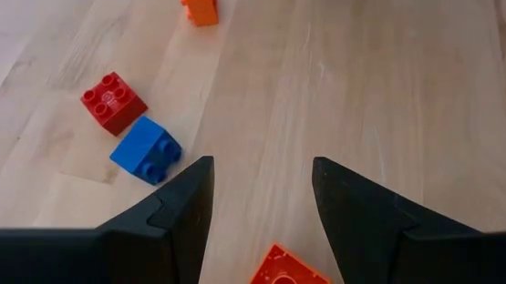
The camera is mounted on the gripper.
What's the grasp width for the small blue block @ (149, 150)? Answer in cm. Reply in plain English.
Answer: Close to 3.2 centimeters.
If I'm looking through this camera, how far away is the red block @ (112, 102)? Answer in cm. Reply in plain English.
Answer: About 20.2 centimeters from the camera.
